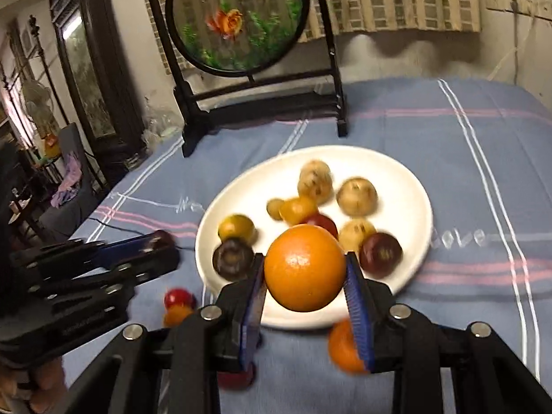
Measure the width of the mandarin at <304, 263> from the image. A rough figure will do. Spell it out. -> thirty-three millimetres
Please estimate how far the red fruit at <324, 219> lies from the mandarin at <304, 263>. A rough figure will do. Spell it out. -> one hundred sixty millimetres
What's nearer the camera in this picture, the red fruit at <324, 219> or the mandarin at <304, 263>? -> the mandarin
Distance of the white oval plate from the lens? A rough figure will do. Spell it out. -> two hundred eighty millimetres
